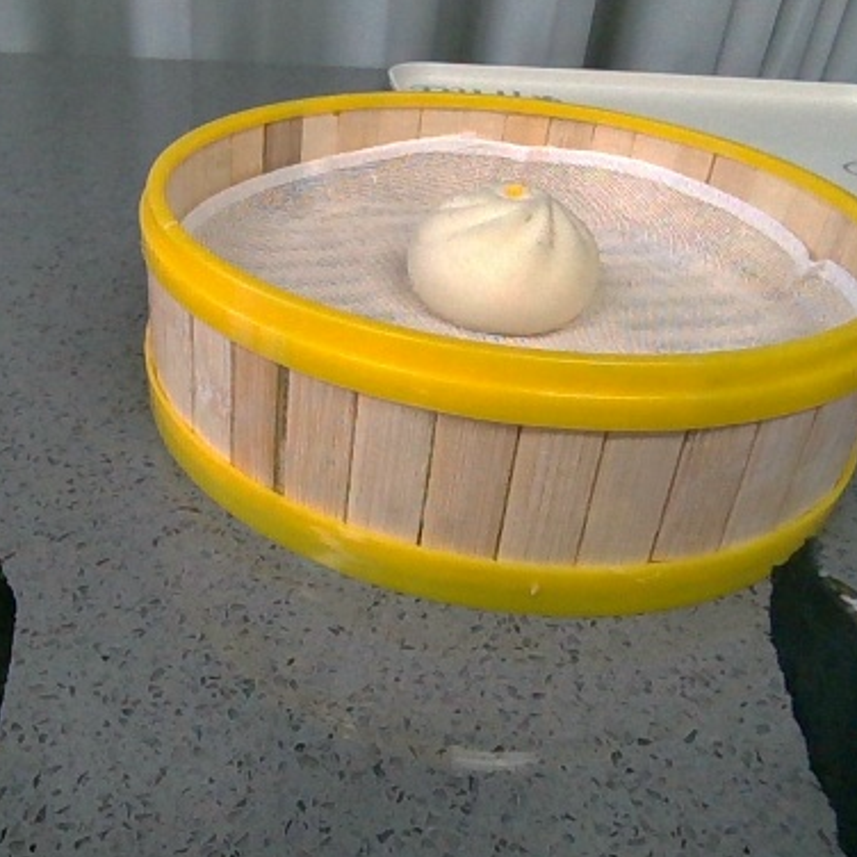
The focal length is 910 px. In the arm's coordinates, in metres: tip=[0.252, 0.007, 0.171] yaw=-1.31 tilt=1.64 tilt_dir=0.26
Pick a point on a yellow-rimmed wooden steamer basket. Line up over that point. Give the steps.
Yellow-rimmed wooden steamer basket: at (532, 470)
Where the gripper would land: below the picture
Offset right in the picture ≈ 0.041 m
Offset up in the picture ≈ 0.082 m
Picture right, in the arm's axes = (cos(yaw), sin(yaw)) = (cos(-1.31), sin(-1.31)) = (0.258, -0.966)
Picture up, in the arm's axes = (-sin(yaw), cos(yaw)) = (0.966, 0.258)
Move = offset right × picture right + offset up × picture up = 0.041 × (0.258, -0.966) + 0.082 × (0.966, 0.258) = (0.090, -0.018) m
Target = tip + move = (0.252, 0.007) + (0.090, -0.018) = (0.342, -0.011) m
Distance to move = √(0.090² + (-0.018)²) = 0.092 m
Already lined up (within 0.02 m)? 0.092 ≥ 0.02, so no
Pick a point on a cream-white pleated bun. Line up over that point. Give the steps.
Cream-white pleated bun: at (504, 258)
Where the gripper would land: below the picture
Offset right in the picture ≈ 0.049 m
Offset up in the picture ≈ 0.166 m
Picture right, in the arm's axes = (cos(yaw), sin(yaw)) = (cos(-1.31), sin(-1.31)) = (0.258, -0.966)
Picture up, in the arm's axes = (-sin(yaw), cos(yaw)) = (0.966, 0.258)
Move = offset right × picture right + offset up × picture up = 0.049 × (0.258, -0.966) + 0.166 × (0.966, 0.258) = (0.173, -0.005) m
Target = tip + move = (0.252, 0.007) + (0.173, -0.005) = (0.425, 0.002) m
Distance to move = √(0.173² + (-0.005)²) = 0.173 m
Already lined up (within 0.02 m)? 0.173 ≥ 0.02, so no
